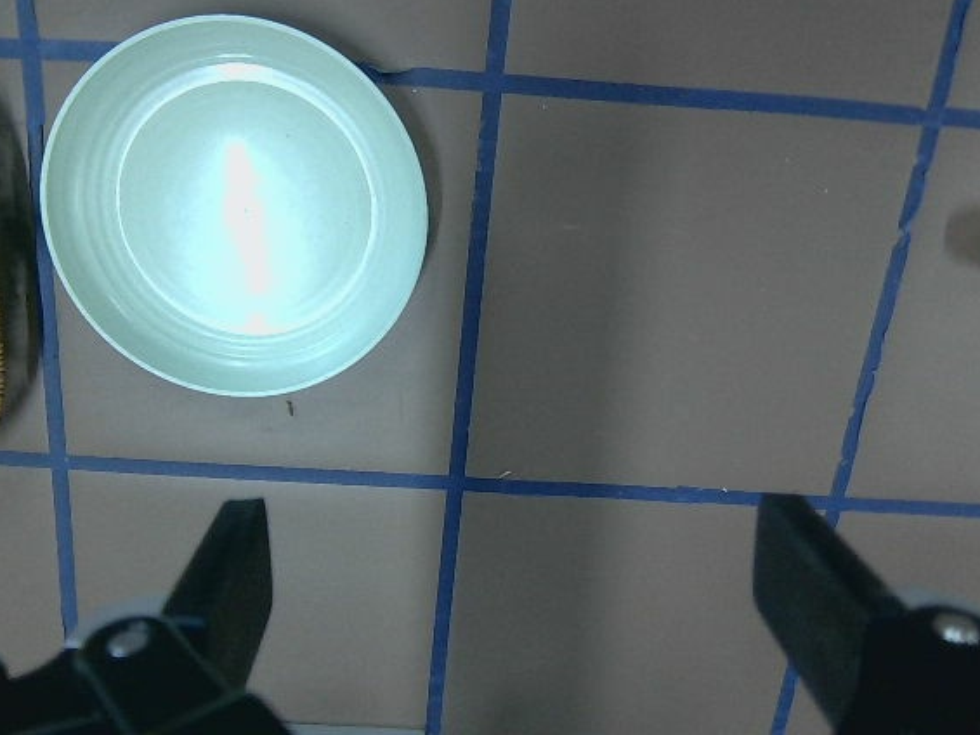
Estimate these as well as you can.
Alignment to the plate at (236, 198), two components please: lateral and vertical. Use a full sentence.
Depth aside, aligning with the plate needs a move of 13.3 cm to the left and 4.4 cm up.
How far ahead of the fingertips is the plate, measured along the gripper's pointing direction? Use a full sentence.
The axial distance from the jaws to the plate is 28.5 cm.
